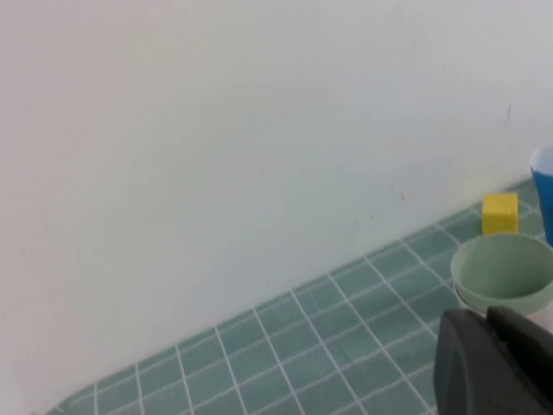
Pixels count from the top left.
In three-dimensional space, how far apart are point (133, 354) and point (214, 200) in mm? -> 213
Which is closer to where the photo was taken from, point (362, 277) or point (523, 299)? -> point (523, 299)
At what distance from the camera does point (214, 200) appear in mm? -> 562
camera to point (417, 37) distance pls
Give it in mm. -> 555
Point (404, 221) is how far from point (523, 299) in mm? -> 279
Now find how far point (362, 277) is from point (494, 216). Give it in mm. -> 164
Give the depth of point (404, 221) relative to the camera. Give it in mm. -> 662
